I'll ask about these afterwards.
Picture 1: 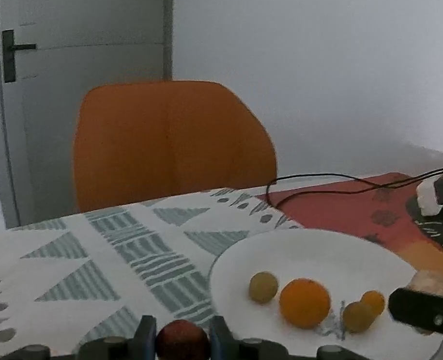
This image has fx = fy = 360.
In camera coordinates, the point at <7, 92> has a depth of 52.3 inches.
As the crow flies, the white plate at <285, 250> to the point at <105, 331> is 7.5 inches.
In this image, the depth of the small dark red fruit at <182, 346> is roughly 4.7 inches.
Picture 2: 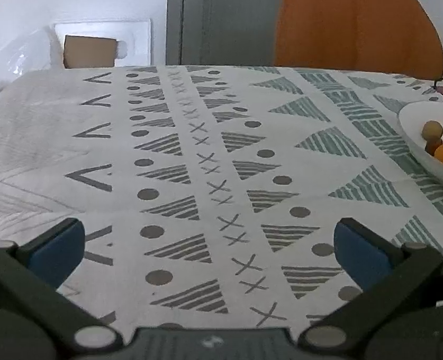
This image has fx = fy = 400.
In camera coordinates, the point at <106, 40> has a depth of 64.4 inches.
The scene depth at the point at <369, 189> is 14.4 inches.
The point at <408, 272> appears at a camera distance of 3.0 inches.
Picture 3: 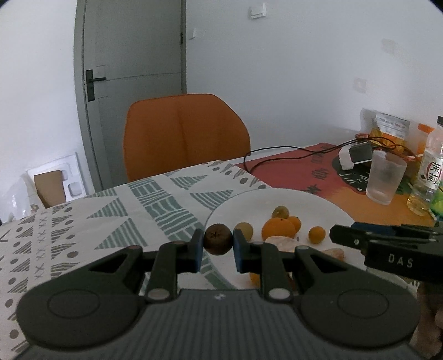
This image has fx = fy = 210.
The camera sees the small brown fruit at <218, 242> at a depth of 5.2 inches.
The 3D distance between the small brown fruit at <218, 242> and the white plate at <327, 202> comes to 8.8 inches.
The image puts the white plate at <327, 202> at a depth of 11.2 inches.
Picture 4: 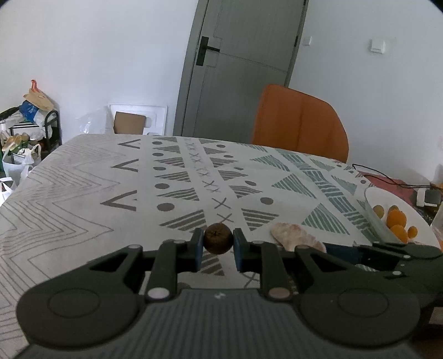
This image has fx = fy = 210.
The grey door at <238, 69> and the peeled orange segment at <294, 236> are 61.1 inches apart.
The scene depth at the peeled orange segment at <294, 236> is 8.0 inches.
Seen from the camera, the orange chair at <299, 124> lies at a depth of 29.6 inches.
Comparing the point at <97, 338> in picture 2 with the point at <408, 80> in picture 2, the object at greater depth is the point at <408, 80> in picture 2.
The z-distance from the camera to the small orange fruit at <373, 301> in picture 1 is 11.3 inches.
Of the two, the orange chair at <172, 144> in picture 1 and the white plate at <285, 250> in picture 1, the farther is the orange chair.
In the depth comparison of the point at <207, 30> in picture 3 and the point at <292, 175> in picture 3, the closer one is the point at <292, 175> in picture 3.
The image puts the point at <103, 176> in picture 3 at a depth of 56.6 inches.
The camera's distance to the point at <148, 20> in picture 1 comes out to 63.5 inches.
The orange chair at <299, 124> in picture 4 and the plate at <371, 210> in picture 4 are 22.8 inches apart.
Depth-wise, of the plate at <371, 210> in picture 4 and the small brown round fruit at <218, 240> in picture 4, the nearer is the small brown round fruit.
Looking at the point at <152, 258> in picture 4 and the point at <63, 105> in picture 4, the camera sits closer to the point at <152, 258> in picture 4.
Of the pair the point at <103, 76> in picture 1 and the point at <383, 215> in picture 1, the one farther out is the point at <103, 76> in picture 1.
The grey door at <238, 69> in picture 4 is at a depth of 56.1 inches.
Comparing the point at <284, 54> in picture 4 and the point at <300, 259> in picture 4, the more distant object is the point at <284, 54> in picture 4.
